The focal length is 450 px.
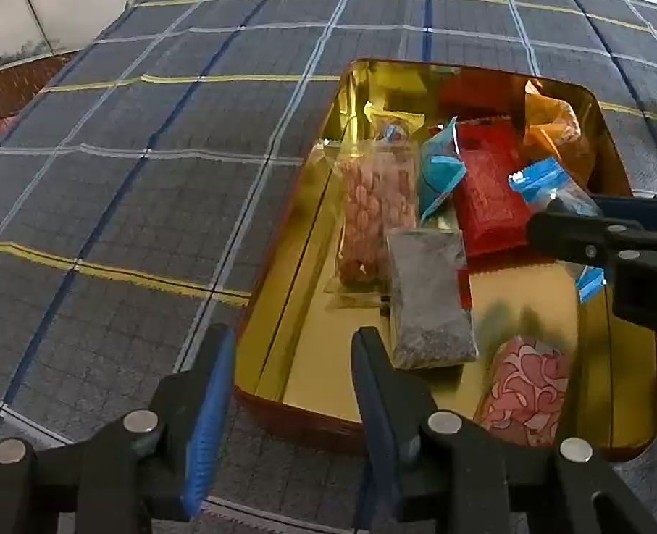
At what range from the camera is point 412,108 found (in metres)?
0.299

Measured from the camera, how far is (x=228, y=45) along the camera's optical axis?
0.413m

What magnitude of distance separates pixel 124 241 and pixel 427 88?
229 mm

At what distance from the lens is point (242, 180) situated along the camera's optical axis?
0.953 feet

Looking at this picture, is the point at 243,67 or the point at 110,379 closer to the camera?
the point at 110,379

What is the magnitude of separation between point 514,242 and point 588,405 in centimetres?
9.7

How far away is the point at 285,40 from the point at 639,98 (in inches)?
14.03

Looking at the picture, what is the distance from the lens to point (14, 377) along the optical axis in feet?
0.696

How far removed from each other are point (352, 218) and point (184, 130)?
18.0 cm

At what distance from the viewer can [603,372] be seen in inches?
7.52

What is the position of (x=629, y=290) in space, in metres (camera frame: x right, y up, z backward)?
(0.082, -0.009, -0.101)

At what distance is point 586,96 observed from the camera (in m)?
0.245

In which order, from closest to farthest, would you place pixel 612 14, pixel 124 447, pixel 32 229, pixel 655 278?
pixel 124 447 → pixel 655 278 → pixel 32 229 → pixel 612 14

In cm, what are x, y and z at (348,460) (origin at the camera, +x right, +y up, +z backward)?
(1.0, -8.5, -18.3)

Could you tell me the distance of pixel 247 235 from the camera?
0.263 metres

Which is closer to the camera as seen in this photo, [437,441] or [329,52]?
[437,441]

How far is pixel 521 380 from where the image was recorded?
0.171m

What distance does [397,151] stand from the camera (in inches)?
10.18

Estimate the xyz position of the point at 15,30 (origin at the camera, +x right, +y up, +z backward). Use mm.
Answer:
(-1099, 811, -1113)

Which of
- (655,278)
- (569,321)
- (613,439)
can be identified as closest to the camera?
(655,278)

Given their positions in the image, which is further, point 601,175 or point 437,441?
point 601,175

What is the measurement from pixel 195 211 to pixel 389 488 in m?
0.240

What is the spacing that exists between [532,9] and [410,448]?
1.772ft
